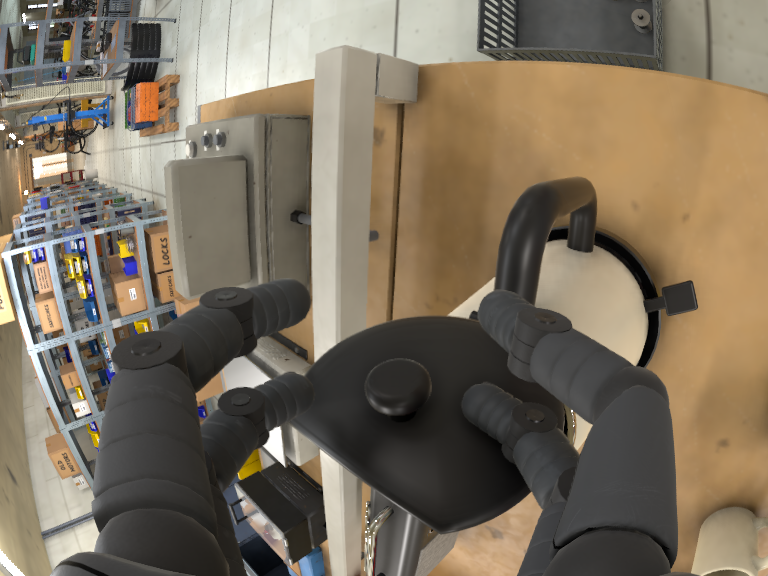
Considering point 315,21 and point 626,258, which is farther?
point 315,21

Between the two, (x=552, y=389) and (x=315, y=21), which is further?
(x=315, y=21)

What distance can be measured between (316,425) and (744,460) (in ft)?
1.415

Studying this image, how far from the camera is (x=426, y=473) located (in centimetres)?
12.4

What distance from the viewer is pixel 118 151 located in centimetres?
530.7

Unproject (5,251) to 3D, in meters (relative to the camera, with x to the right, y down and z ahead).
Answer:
(-3.120, -0.301, 2.154)

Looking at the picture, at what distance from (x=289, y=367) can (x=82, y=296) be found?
3.334m

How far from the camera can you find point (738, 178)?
229 millimetres

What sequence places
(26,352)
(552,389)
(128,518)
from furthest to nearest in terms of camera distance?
(26,352), (552,389), (128,518)

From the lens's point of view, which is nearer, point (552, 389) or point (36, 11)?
point (552, 389)

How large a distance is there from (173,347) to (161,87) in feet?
14.720

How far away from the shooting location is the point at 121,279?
10.339 ft

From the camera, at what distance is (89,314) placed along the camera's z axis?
9.983 ft

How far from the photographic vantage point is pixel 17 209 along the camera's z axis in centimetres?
879.9

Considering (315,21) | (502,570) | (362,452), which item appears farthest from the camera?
(315,21)

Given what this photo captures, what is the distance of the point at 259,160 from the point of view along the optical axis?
52.2 cm

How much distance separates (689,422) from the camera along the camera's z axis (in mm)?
299

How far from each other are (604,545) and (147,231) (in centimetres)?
402.5

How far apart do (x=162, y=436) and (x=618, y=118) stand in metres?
0.389

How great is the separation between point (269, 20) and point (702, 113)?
244.9 cm

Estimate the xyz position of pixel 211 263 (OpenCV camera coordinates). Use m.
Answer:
(-0.248, -0.035, 0.528)

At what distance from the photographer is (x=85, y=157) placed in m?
9.257

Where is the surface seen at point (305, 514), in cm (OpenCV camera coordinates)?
(-18.1, 52.3, 79.1)
